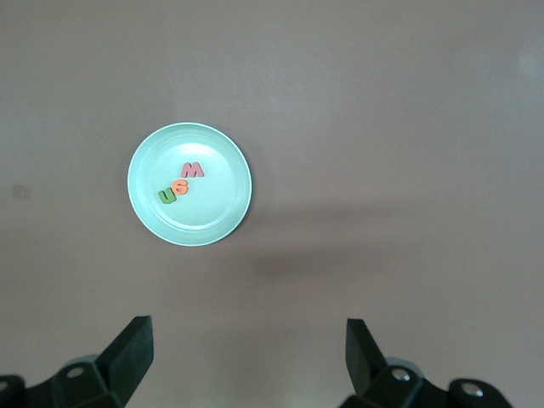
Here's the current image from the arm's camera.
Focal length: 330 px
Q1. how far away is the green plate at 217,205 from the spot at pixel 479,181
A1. As the crow flies, the spot at pixel 479,181 to the green plate at 217,205 is 43.4 cm.

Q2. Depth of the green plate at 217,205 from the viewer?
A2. The distance from the camera to the green plate at 217,205 is 54.7 cm.

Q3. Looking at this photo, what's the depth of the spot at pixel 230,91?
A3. The spot at pixel 230,91 sits 52.0 cm from the camera.

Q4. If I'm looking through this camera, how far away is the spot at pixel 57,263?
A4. In camera coordinates, the spot at pixel 57,263 has a depth of 57.6 cm.

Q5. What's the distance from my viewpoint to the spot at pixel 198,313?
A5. Seen from the camera, the spot at pixel 198,313 lies at a depth of 58.6 cm.

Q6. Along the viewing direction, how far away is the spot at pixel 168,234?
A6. Seen from the camera, the spot at pixel 168,234 lies at a depth of 54.4 cm.

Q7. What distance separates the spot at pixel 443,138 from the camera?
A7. The distance from the camera to the spot at pixel 443,138 is 52.5 cm.

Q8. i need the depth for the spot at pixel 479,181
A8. The depth of the spot at pixel 479,181 is 53.6 cm.

